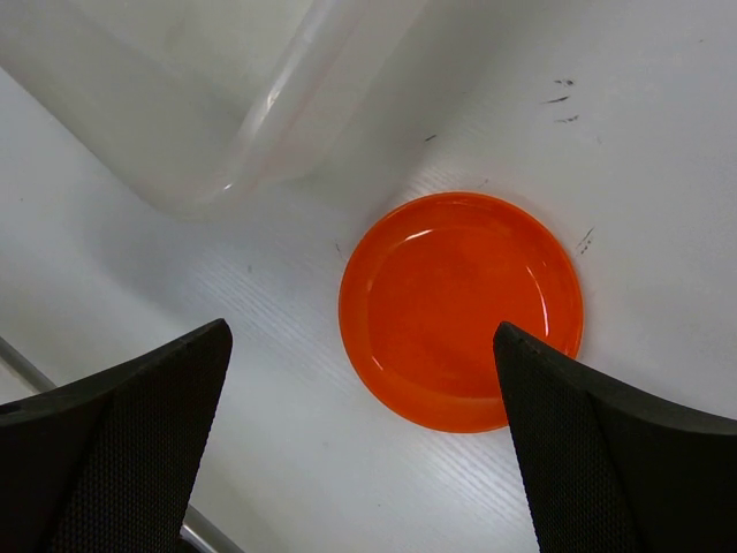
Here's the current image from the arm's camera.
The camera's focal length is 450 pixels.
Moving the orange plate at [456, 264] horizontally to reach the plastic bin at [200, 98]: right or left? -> left
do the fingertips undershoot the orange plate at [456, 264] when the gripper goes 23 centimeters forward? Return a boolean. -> False
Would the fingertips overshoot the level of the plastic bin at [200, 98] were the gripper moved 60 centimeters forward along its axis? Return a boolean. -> True
